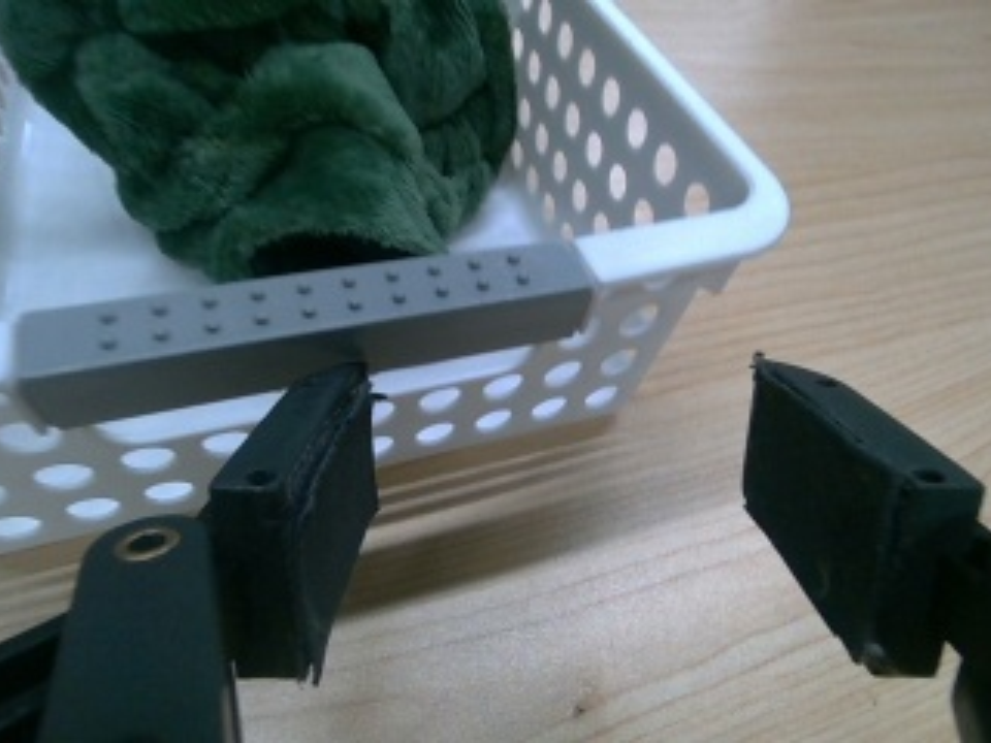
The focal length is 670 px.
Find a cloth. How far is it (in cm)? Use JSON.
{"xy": [267, 125], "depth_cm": 16.4}
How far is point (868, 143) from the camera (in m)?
0.286
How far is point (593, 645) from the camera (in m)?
0.144
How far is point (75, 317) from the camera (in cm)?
9.0
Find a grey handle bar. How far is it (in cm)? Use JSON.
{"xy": [301, 326], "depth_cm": 9.4}
